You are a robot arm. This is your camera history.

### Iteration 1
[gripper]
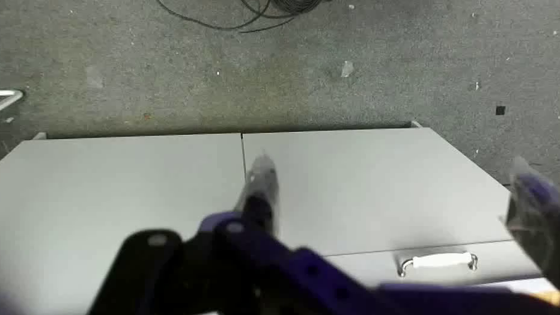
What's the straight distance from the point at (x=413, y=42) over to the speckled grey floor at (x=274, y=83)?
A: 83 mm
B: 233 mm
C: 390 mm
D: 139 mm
C
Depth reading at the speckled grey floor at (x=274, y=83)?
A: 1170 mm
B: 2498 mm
A

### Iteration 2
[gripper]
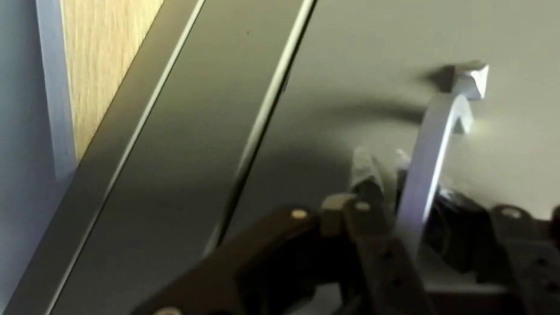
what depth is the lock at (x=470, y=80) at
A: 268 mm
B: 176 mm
B
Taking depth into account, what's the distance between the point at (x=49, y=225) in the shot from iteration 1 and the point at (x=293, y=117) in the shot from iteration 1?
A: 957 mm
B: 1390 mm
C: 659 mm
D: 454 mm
C
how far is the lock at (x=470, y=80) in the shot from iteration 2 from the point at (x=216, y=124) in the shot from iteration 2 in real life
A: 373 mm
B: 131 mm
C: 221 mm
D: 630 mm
B
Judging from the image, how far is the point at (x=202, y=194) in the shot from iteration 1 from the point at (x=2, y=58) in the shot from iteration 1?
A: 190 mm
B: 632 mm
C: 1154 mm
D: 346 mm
B
